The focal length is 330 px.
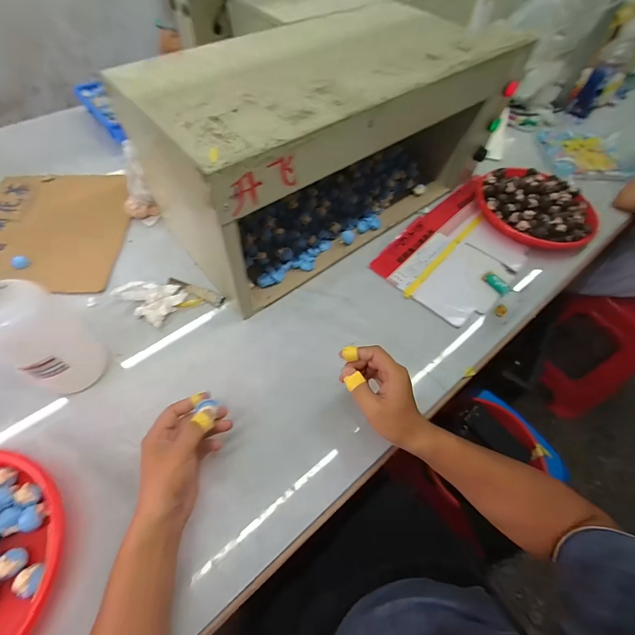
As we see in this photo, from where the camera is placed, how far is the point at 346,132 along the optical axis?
426mm

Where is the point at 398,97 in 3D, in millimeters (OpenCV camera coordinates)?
(110, -298, 451)

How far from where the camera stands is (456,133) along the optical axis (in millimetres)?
681

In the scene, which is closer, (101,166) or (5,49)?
(101,166)

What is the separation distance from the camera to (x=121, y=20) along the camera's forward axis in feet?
5.15

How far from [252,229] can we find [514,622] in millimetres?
751

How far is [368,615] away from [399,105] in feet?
2.18

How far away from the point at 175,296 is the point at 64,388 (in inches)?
8.28

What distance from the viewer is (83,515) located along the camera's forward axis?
415mm

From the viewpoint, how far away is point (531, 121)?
92.9 cm

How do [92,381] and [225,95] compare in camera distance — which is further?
[92,381]

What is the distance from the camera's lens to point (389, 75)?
0.48 meters

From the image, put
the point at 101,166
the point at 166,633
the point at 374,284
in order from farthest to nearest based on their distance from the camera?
the point at 101,166 > the point at 374,284 > the point at 166,633

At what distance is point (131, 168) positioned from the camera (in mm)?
637

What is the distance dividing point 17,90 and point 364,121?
6.885ft

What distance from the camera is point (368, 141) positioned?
463 mm

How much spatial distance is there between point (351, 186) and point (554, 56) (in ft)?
3.12

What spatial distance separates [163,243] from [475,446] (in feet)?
2.06

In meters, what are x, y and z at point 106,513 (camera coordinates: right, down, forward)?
(-0.265, 0.247, 0.420)

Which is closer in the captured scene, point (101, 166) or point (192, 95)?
point (192, 95)

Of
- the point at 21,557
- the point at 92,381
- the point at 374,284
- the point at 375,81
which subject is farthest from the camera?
the point at 374,284

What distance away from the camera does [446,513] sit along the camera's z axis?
1.931 feet

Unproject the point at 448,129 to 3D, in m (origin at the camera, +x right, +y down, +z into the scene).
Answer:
(0.271, -0.387, 0.689)
